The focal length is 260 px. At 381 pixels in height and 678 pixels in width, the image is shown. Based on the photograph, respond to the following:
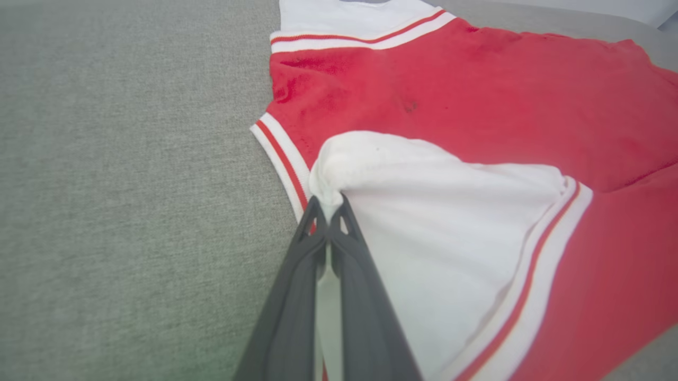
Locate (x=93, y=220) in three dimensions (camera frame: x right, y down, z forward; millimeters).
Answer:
(-114, 17, 116)

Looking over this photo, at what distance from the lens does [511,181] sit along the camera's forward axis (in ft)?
0.47

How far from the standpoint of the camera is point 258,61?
0.604 feet

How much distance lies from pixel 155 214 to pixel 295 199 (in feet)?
0.22

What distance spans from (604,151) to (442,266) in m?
0.17

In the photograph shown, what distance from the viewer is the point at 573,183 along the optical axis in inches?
6.29

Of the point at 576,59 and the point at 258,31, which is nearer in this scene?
the point at 258,31

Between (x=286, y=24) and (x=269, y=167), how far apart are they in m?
0.15

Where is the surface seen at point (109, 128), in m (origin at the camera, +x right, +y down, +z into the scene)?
(-0.129, -0.031, 0.141)

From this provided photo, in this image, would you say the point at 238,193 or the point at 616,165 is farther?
the point at 616,165

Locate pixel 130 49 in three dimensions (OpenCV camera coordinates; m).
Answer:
(-0.150, -0.097, 0.179)

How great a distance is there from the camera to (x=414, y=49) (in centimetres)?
21.0

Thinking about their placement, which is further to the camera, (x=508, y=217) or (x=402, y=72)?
(x=402, y=72)

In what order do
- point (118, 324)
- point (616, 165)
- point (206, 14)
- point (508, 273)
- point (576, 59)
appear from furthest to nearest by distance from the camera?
point (576, 59) → point (206, 14) → point (616, 165) → point (508, 273) → point (118, 324)

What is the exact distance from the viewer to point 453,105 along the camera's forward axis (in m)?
0.19

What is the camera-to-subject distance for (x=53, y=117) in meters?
0.14

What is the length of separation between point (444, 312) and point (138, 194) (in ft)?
0.51

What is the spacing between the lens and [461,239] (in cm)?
13.1

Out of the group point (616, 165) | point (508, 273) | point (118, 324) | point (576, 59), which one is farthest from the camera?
point (576, 59)

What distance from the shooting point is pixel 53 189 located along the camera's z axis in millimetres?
120

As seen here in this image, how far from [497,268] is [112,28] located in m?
0.31

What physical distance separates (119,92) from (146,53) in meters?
0.04

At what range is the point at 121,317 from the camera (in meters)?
0.10
